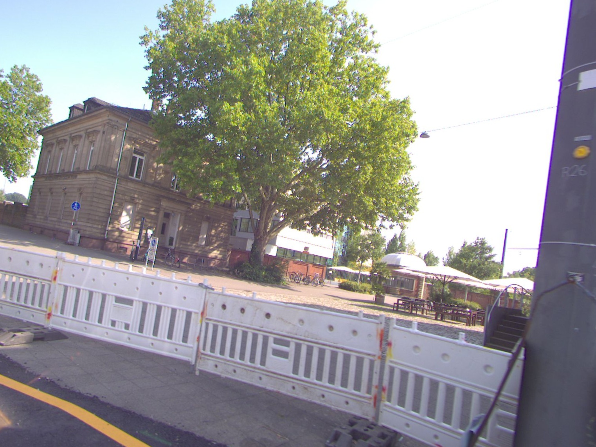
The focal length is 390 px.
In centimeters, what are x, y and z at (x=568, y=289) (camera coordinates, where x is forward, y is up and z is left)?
(242, -38, -161)

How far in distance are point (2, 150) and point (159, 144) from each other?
26.1 m

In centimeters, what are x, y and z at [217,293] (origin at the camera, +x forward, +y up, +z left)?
(1281, -227, 273)

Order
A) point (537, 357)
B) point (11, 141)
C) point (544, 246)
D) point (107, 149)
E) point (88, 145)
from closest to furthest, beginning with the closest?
1. point (544, 246)
2. point (537, 357)
3. point (107, 149)
4. point (88, 145)
5. point (11, 141)

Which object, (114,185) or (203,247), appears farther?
(203,247)

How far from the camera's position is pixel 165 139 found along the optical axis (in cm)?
2511

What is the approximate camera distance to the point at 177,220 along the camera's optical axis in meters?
32.3

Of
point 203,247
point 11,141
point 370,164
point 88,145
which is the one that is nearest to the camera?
point 370,164

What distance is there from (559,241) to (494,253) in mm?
45261

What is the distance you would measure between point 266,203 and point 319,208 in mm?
7504

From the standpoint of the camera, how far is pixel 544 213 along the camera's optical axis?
2.68 meters

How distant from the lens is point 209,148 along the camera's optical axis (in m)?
22.8

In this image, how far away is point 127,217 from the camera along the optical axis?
28.7 metres

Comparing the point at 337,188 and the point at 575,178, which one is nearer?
the point at 575,178

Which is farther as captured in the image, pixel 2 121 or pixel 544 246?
pixel 2 121

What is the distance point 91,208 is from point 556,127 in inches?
1133

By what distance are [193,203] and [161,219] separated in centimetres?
337

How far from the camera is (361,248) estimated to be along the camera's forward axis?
1550 inches

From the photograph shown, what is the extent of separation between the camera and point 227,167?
22.0 meters

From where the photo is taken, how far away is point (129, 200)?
28.7m

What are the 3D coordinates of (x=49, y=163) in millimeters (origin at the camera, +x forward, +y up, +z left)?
(34770, 5427, 23287)

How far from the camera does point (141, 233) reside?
2430 centimetres

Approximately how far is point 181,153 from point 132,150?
6660 mm
